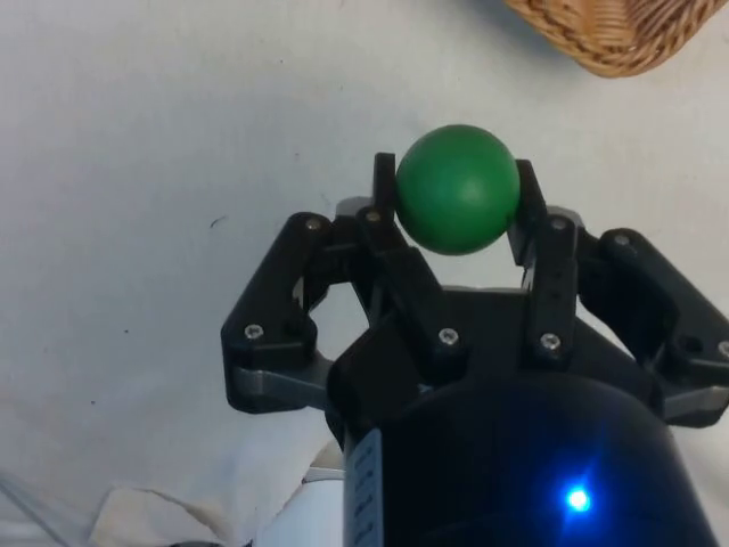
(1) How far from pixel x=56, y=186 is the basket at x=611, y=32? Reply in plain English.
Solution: Close to 0.364 meters.
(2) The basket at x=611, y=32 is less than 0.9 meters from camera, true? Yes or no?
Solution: Yes.
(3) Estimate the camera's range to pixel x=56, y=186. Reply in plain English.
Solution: About 0.478 meters.
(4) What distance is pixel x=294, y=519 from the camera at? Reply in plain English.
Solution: Estimated at 0.622 meters.
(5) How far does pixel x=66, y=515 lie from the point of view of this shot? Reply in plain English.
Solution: Close to 0.671 meters.
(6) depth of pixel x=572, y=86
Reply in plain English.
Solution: I'd estimate 0.425 meters.
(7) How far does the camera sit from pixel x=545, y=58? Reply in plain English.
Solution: That's 0.417 meters.
